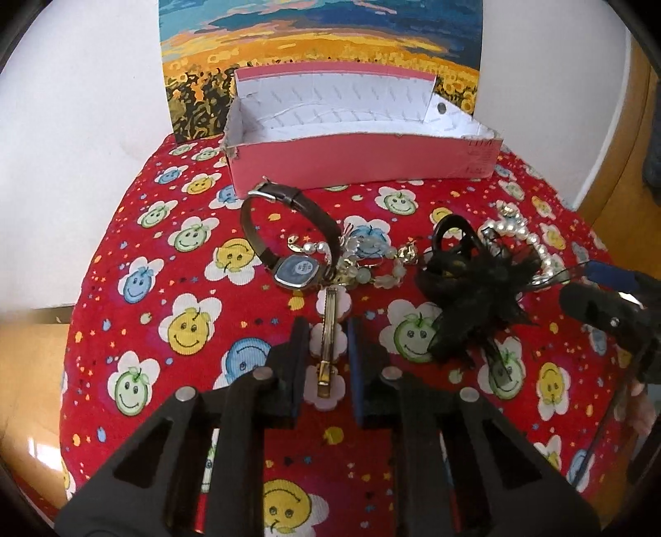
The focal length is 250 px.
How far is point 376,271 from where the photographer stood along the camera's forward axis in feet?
0.496

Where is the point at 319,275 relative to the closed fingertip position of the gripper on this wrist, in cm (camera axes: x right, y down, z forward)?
(-0.4, -2.8, 1.1)

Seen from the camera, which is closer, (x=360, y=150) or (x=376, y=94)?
(x=360, y=150)

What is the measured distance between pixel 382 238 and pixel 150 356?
0.165m

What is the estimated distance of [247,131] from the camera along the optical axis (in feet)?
0.947

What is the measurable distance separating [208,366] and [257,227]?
100mm

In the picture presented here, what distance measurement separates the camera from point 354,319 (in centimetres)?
11.3

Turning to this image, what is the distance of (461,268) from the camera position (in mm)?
111

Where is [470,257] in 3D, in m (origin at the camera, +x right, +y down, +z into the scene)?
(0.083, -0.004, 0.130)

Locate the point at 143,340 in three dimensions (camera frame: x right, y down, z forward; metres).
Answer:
(-0.108, 0.045, 0.116)

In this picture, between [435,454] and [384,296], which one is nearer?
[435,454]

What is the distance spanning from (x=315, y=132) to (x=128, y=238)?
237 millimetres

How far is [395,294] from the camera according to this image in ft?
0.464

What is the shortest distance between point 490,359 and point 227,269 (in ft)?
0.538

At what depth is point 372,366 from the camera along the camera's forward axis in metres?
0.077

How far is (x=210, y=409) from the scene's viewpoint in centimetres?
6.1

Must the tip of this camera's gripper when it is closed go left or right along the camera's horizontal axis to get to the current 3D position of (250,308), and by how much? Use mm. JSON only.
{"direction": "left", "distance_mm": 42}

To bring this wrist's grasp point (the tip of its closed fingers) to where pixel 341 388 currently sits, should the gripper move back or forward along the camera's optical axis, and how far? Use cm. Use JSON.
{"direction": "back", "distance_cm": 2.7}

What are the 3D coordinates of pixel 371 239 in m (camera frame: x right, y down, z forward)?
(0.029, -0.016, 0.165)

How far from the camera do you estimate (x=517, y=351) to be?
0.112m

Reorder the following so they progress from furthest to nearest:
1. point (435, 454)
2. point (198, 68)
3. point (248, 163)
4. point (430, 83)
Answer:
1. point (430, 83)
2. point (198, 68)
3. point (248, 163)
4. point (435, 454)

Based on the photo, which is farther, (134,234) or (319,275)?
(134,234)

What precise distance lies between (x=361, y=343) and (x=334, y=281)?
0.172 ft

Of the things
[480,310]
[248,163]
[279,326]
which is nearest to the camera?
[480,310]

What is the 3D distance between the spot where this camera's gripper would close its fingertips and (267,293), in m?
0.039

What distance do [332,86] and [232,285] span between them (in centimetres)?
27.9

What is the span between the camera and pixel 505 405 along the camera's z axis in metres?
0.094
